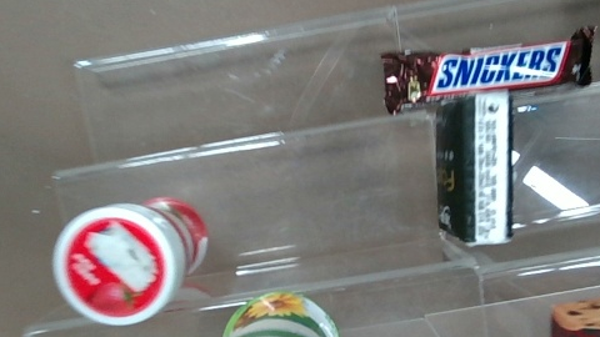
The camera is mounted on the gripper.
the white lid near 119,255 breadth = 0.057 m
sensor-to-white lid near 119,255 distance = 0.212 m
